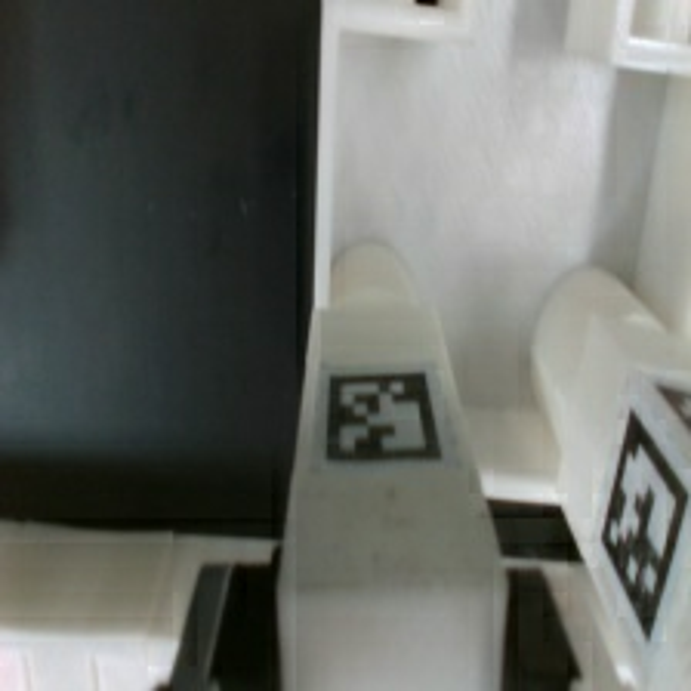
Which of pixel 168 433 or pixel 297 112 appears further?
pixel 168 433

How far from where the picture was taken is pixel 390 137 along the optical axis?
14.4cm

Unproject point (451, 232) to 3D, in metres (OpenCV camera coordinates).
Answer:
(0.031, -0.019, 0.150)

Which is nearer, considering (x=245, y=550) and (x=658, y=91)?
(x=658, y=91)

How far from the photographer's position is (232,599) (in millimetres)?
79

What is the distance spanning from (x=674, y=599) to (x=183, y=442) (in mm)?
138

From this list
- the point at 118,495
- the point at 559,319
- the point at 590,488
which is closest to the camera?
the point at 590,488

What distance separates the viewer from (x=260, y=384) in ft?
0.528

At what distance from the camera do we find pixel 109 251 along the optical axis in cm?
15.0

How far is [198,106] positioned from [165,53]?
12 mm

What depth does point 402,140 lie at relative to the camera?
5.67 inches

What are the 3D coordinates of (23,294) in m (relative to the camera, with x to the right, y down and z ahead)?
(-0.102, -0.008, 0.153)

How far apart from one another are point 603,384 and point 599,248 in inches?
1.57

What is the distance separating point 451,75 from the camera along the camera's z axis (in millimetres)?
140

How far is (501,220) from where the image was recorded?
0.492ft

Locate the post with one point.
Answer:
(377, 464)

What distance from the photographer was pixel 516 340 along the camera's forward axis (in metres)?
0.158

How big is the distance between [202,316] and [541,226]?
107 millimetres
